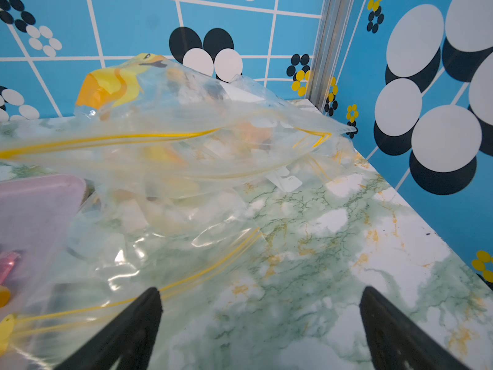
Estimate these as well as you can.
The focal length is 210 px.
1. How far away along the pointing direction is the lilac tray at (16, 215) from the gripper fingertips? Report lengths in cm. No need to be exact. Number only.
10
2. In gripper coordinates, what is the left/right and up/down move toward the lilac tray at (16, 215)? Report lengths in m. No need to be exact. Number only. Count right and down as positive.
(-0.24, 0.03)
